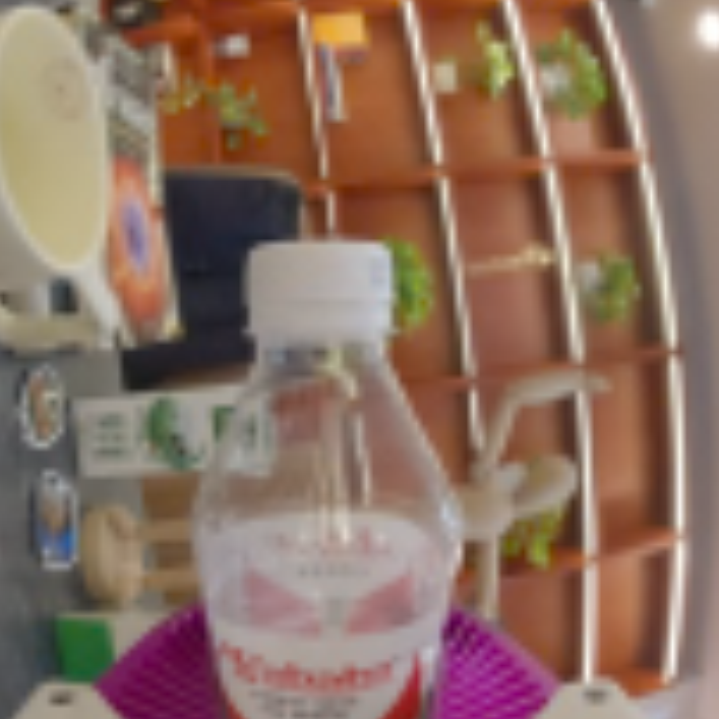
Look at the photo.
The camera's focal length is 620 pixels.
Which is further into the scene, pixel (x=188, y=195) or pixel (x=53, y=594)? pixel (x=188, y=195)
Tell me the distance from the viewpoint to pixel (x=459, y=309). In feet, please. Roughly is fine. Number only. 8
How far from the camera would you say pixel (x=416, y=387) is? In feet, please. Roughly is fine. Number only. 8
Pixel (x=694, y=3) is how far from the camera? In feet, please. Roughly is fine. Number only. 6
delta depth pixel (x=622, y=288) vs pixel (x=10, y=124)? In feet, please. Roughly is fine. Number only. 7
